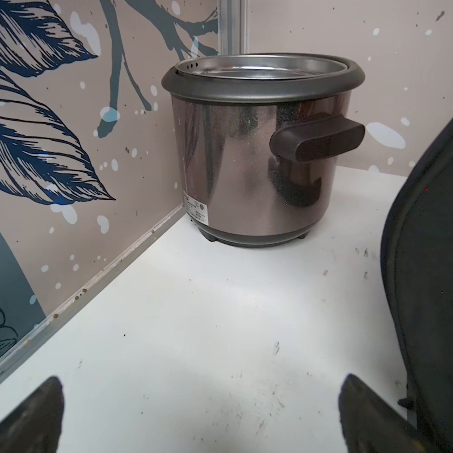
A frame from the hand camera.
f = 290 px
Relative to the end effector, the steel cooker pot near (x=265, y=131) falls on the right.
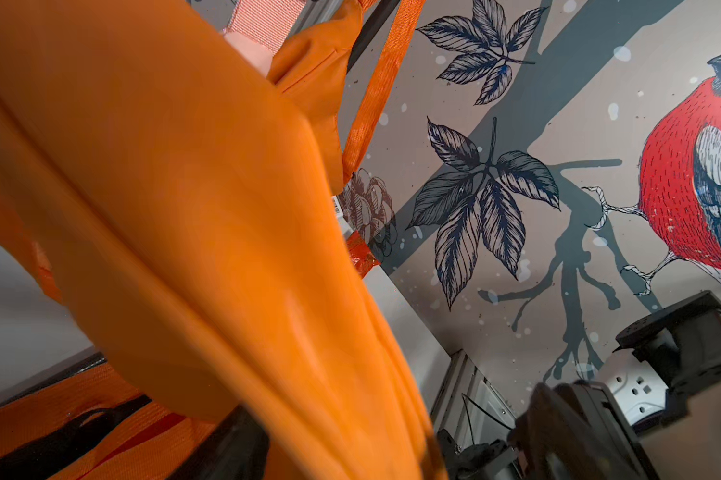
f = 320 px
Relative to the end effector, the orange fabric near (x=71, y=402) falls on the left.
